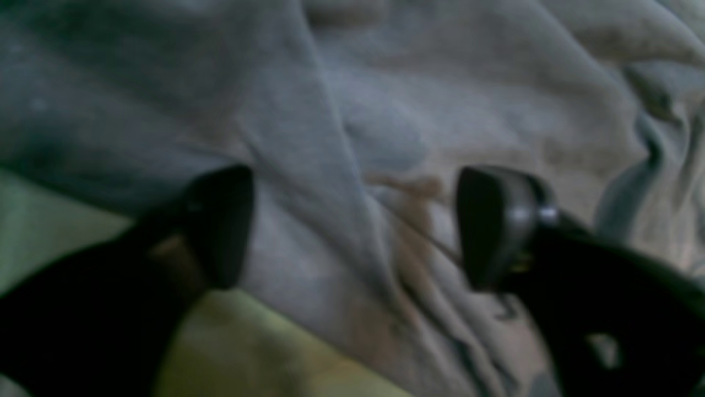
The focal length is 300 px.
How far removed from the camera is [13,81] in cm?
7.3
